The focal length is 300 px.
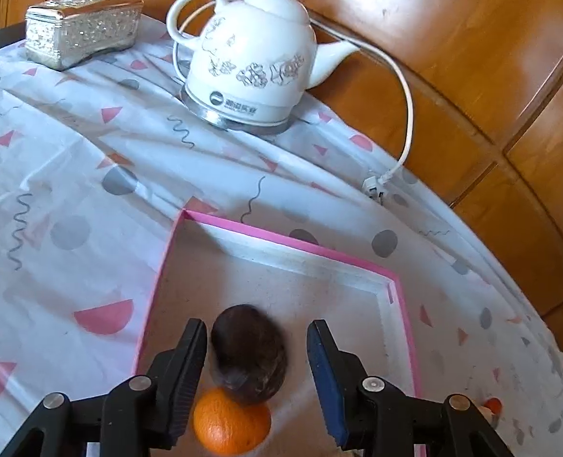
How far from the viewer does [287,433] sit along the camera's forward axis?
5.88 inches

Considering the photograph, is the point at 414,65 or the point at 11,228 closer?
the point at 11,228

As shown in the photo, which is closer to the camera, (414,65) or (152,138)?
(152,138)

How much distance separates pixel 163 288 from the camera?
176 mm

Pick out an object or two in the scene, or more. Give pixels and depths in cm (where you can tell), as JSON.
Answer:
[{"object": "white kettle", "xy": [253, 61], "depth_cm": 28.2}, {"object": "pink-rimmed white tray", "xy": [287, 244], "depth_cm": 21.7}, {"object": "dark brown round fruit", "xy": [250, 361]}, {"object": "silver tissue box", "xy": [82, 30], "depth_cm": 27.9}]

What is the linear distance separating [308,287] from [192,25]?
0.468m

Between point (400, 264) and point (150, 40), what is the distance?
540 millimetres

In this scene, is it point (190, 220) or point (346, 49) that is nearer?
point (190, 220)

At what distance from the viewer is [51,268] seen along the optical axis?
0.488ft

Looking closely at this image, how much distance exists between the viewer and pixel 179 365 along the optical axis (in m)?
0.077

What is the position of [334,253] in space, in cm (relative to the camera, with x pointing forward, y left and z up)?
(23.2, -4.2, -1.9)

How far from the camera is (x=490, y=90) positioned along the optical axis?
32.3 cm

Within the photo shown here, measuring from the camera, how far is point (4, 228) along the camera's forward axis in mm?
144

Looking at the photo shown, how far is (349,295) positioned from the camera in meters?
0.242

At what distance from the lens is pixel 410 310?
0.275 metres

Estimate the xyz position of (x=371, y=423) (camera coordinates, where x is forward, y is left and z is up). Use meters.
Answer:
(0.060, -0.024, -0.048)

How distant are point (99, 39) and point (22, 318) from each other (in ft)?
1.371

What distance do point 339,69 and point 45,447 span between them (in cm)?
48.9
